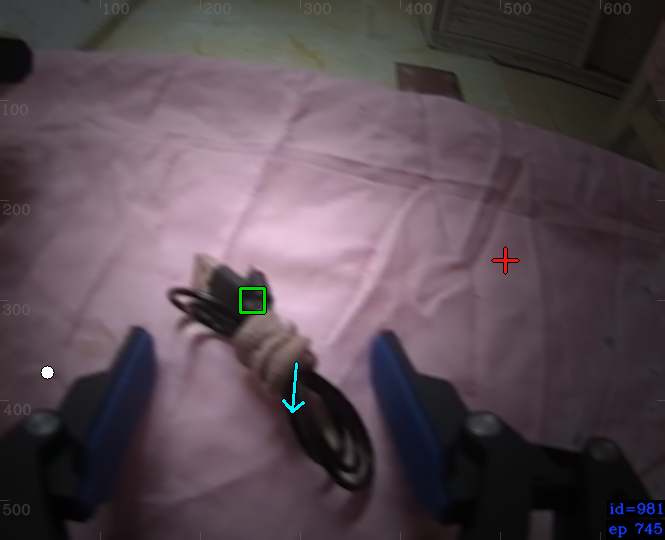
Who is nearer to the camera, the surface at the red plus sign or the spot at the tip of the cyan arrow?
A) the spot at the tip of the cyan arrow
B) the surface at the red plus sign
A)
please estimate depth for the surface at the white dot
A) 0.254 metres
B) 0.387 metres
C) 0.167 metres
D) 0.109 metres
D)
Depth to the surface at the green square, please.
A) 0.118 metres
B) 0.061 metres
A)
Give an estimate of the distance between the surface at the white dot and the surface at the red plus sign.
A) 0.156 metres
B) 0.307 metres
A)
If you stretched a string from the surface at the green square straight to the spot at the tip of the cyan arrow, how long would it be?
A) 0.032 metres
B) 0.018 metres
A)
